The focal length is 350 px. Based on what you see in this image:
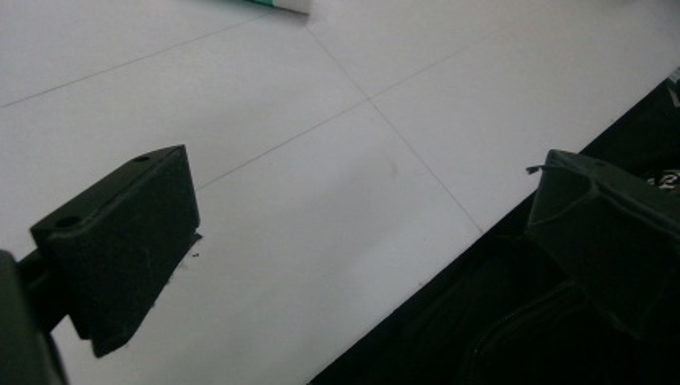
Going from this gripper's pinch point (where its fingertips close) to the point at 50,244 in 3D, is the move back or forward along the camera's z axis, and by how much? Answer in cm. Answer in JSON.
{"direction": "back", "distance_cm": 5.4}

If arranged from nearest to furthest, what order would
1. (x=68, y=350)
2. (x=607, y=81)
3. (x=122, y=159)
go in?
1. (x=68, y=350)
2. (x=122, y=159)
3. (x=607, y=81)

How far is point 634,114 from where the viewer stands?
0.863ft

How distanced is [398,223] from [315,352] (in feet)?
0.255

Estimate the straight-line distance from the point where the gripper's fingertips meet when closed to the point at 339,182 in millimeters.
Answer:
87

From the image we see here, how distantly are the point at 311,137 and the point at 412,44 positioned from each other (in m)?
0.112

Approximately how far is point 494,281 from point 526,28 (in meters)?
0.216

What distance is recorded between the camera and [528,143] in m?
0.232

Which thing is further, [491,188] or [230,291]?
[491,188]

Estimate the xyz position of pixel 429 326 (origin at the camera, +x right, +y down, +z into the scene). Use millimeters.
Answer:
(44, 66, 171)

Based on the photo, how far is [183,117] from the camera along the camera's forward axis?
195 mm

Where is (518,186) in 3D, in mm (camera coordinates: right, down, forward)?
(111, -4, 215)

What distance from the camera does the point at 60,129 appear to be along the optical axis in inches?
7.06

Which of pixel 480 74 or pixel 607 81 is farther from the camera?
pixel 607 81

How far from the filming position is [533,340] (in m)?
0.176

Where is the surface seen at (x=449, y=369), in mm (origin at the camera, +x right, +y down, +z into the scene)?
(52, 85, 166)

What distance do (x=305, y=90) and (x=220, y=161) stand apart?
7.0cm

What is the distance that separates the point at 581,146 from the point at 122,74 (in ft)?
0.976

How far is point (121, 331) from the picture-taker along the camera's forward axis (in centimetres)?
6.5

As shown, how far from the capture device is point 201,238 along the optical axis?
0.167 m

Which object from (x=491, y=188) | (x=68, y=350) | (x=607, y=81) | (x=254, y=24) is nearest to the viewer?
(x=68, y=350)

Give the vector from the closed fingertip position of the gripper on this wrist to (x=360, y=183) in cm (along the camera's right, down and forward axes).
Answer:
(0.6, 0.0, 8.9)

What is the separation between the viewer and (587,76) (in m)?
0.271

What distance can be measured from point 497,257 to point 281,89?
0.527 feet

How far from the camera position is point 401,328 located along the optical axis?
168 mm

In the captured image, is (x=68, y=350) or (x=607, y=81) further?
(x=607, y=81)

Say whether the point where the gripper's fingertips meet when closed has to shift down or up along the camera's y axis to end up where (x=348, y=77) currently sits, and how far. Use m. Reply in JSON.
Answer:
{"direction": "up", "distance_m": 0.070}
